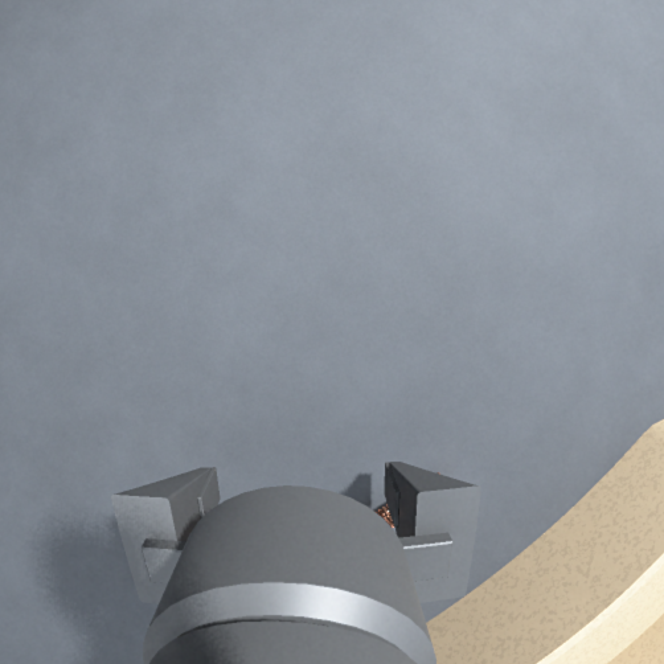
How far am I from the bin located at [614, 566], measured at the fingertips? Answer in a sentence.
The bin located at [614, 566] is 6.1 inches away.
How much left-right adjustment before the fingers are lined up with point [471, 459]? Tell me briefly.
Best guess: 3.3 inches to the right.
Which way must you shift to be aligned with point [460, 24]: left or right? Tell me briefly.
Going by the photo, right.
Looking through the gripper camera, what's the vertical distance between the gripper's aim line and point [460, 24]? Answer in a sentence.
I'd say 8.6 inches up.
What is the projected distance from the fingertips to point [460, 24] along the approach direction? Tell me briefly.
About 1.1 inches along the axis.
